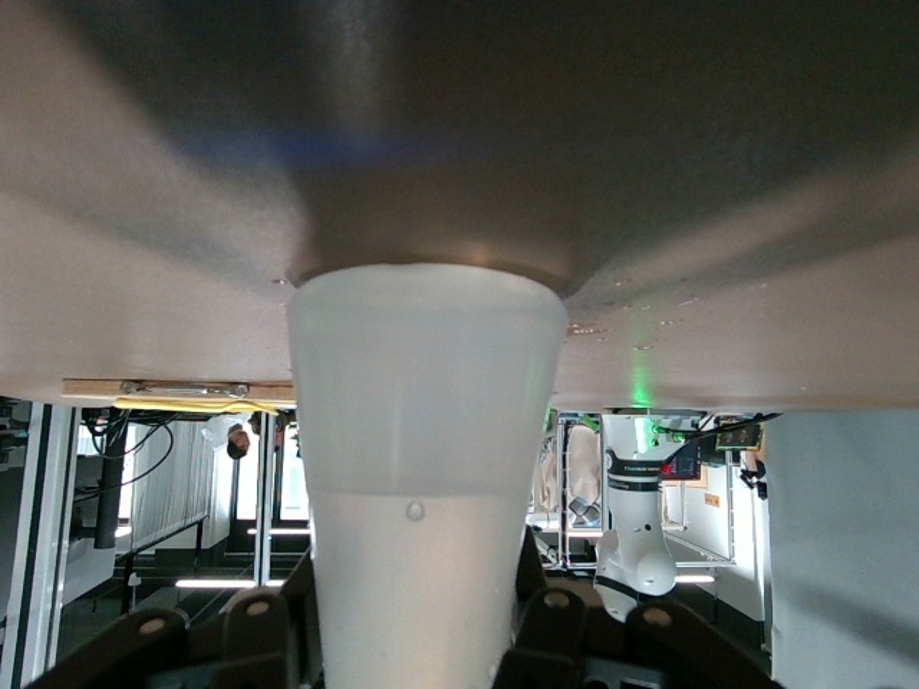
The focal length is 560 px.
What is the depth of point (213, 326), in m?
0.202
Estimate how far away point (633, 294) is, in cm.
14.1
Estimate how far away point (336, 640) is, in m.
0.120
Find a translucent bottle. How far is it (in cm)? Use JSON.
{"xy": [424, 474], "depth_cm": 11.1}
